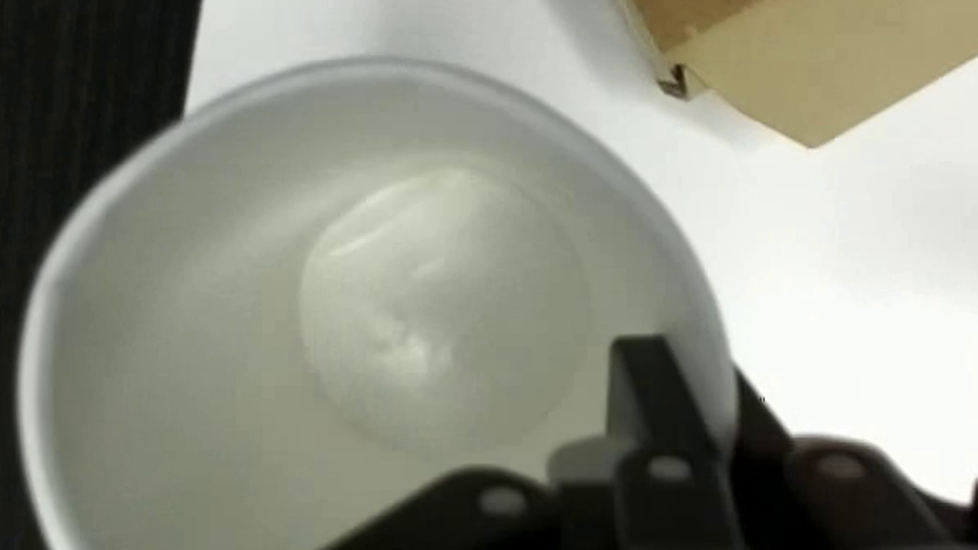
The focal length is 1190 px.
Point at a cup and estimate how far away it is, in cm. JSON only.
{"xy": [353, 270], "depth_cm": 21.5}
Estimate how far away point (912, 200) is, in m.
0.358
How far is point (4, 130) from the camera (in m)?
1.130
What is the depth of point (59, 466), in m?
0.157
